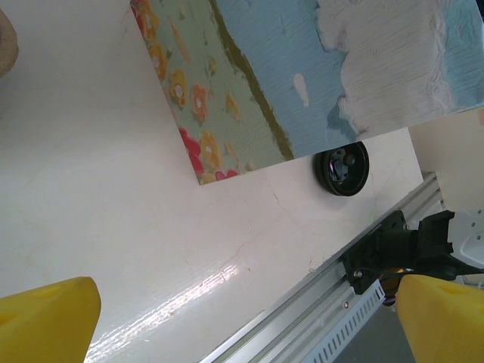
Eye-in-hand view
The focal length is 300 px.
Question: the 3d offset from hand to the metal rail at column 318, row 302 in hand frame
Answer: right: 10.2 cm, down: 26.0 cm, forward: 23.0 cm

